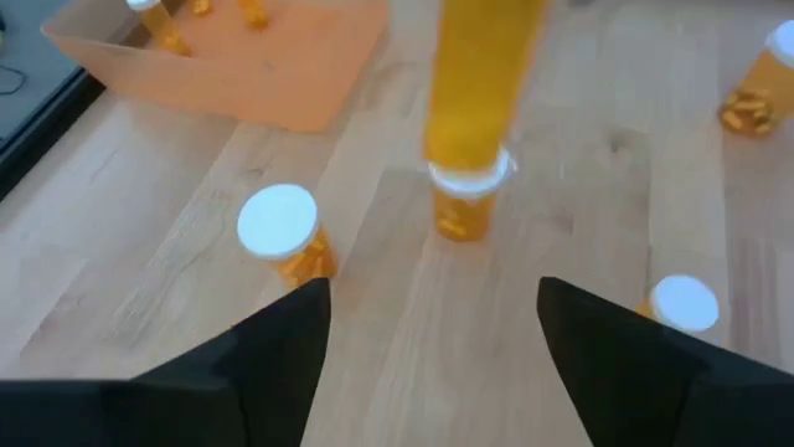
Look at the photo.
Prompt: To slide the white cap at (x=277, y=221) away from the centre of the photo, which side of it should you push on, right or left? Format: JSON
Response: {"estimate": "right"}

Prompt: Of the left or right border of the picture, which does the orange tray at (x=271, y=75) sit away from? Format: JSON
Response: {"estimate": "right"}

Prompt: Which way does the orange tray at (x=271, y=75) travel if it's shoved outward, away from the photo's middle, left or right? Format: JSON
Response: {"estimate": "left"}

